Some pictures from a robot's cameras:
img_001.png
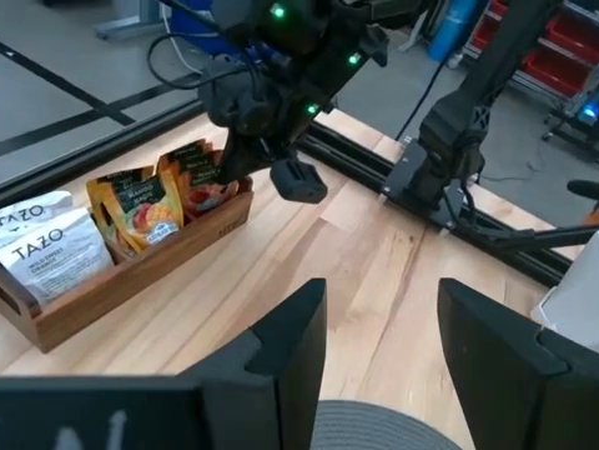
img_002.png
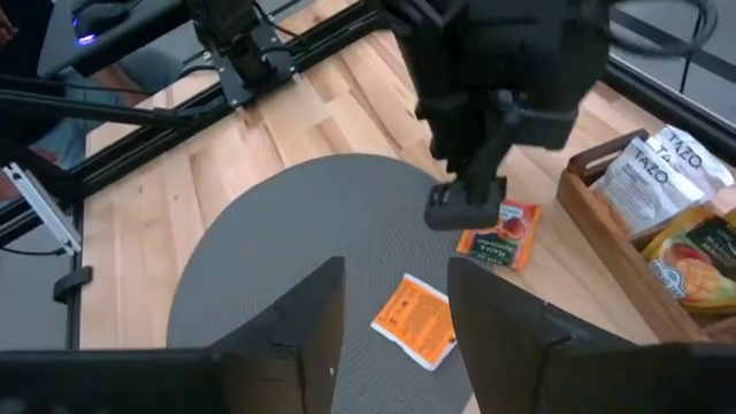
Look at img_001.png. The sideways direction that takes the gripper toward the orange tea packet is left.
